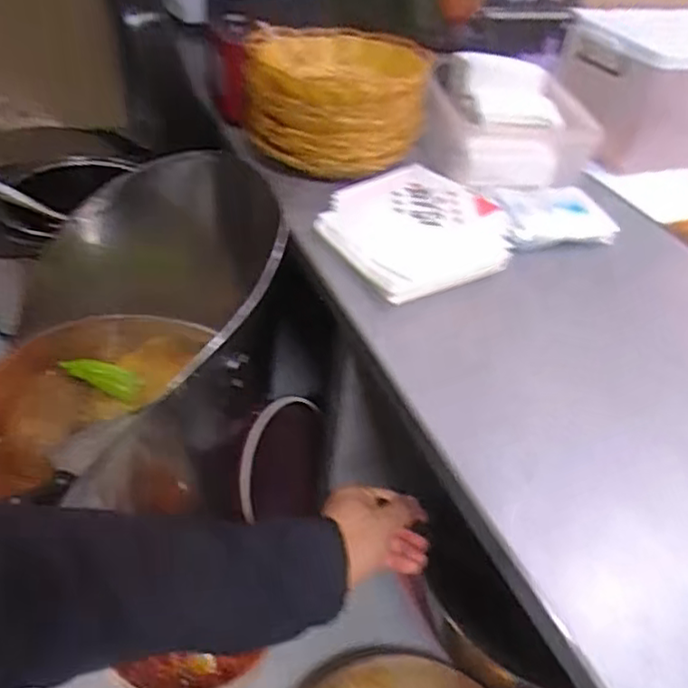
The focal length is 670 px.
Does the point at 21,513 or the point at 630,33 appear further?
the point at 630,33

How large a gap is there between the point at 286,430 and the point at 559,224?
1.180ft

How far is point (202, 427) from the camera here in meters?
0.679

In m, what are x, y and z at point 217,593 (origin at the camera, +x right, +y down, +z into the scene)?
(-0.080, 0.158, 0.422)

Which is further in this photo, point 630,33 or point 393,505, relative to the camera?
point 630,33

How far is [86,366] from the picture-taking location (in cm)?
79.3

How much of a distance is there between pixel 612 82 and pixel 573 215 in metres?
0.891

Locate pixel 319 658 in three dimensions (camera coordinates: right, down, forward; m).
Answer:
(-0.025, 0.315, 0.669)

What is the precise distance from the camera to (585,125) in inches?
26.92

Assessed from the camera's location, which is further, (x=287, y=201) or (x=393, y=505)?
(x=287, y=201)

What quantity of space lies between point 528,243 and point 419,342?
0.163m

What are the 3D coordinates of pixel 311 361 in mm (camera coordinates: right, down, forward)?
(-35, 19, 727)

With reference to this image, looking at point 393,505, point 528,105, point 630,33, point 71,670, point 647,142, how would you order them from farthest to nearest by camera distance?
point 647,142 > point 630,33 > point 528,105 > point 393,505 > point 71,670

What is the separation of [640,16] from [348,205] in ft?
3.265

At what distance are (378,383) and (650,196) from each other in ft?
4.052

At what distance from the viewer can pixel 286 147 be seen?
67.5 centimetres

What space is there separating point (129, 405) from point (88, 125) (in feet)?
1.566

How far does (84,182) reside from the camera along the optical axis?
2.994 feet

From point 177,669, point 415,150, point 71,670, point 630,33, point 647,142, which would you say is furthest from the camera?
point 647,142

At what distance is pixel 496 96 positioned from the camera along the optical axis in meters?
0.779

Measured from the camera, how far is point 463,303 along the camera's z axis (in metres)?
0.575

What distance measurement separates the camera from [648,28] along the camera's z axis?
131.8cm

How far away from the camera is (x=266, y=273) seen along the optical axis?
1.911ft
